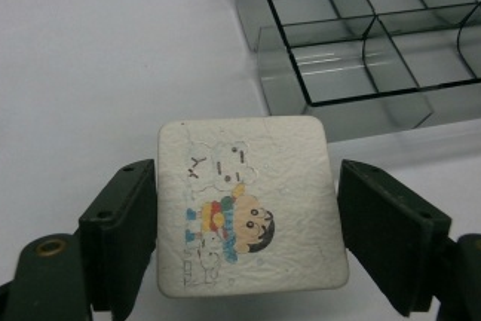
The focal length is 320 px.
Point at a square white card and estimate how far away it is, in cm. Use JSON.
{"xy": [250, 240], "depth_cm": 8.6}
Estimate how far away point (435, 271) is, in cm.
6.7
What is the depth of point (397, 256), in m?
0.073
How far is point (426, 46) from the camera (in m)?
0.186
